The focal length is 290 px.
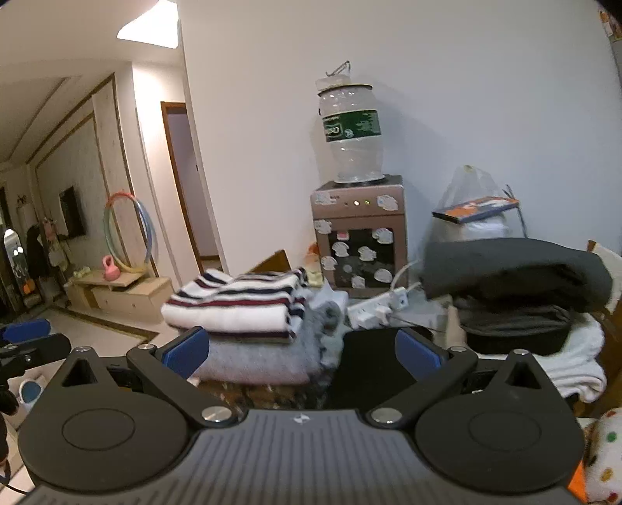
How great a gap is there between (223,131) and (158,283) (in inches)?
80.24

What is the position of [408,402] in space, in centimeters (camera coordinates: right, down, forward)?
(2.5, 3.3, 6.1)

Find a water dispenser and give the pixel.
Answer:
(359, 237)

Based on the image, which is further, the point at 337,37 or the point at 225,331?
the point at 337,37

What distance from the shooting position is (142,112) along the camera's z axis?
216.3cm

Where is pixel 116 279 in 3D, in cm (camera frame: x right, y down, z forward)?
(-200.0, 17.1, 264.6)

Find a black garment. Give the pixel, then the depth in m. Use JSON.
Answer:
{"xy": [369, 365], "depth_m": 0.483}

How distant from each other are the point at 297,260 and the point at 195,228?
283.8cm

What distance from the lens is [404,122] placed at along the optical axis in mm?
826

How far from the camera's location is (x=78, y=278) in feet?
9.803

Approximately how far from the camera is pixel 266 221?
3.789 ft

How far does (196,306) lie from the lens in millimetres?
481

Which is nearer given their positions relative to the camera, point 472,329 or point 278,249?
point 472,329

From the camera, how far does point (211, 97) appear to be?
1.019 m

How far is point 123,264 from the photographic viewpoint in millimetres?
2774

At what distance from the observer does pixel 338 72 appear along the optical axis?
727 mm

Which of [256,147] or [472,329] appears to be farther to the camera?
[256,147]

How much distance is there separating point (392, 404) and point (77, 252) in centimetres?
452.9

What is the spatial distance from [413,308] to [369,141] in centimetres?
50.2

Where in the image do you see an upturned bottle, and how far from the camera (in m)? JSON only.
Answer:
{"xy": [352, 132], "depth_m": 0.737}
